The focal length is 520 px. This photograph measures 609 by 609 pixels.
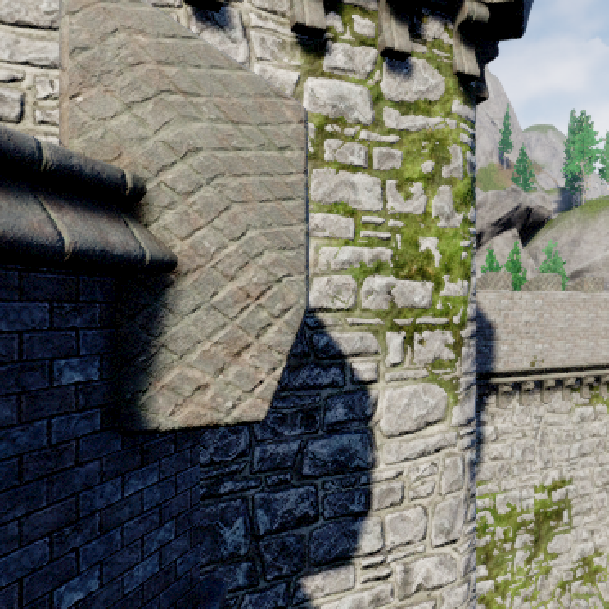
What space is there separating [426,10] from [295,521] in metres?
5.67

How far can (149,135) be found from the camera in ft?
8.90

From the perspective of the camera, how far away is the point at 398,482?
5.62 meters

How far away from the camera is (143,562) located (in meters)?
2.81

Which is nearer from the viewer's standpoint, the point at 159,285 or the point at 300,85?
the point at 159,285

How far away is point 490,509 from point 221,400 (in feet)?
53.5

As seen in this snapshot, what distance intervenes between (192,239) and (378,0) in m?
4.27

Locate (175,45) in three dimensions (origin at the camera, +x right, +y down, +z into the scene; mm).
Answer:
(-632, -1312, 2765)

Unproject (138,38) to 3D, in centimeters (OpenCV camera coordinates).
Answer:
(-80, -130, 270)

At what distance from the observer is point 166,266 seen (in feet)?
8.76

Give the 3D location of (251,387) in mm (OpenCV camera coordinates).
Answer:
(-272, 450, 2878)

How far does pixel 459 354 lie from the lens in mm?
5956

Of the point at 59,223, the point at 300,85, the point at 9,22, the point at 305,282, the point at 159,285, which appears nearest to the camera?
the point at 59,223

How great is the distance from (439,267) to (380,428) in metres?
1.92

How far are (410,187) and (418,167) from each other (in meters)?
0.26

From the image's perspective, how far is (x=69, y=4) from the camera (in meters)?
2.60

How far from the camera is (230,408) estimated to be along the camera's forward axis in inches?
112

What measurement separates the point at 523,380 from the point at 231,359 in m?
15.7

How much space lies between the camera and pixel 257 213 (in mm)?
2906

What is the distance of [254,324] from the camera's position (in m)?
2.89

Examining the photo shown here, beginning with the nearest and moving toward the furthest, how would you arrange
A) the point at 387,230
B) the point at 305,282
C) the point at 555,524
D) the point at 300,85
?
1. the point at 305,282
2. the point at 300,85
3. the point at 387,230
4. the point at 555,524

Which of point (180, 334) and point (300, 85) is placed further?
point (300, 85)

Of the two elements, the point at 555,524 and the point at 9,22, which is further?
the point at 555,524
